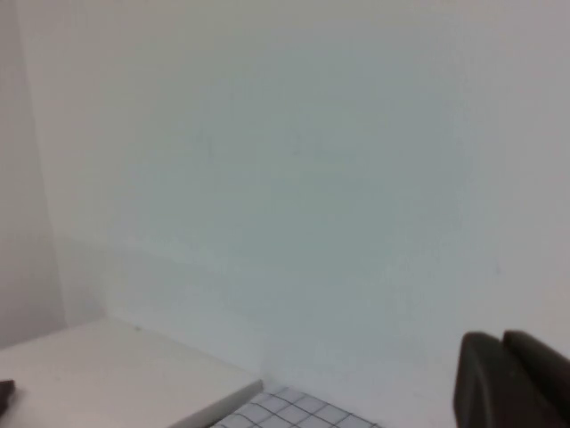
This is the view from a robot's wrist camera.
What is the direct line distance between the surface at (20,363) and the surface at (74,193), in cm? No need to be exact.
about 40 cm
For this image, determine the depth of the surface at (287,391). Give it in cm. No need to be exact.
about 83 cm
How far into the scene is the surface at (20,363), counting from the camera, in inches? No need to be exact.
about 40 in
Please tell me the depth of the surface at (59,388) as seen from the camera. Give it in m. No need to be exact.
about 0.91 m
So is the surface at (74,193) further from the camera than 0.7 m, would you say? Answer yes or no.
yes
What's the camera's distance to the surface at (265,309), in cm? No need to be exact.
about 85 cm
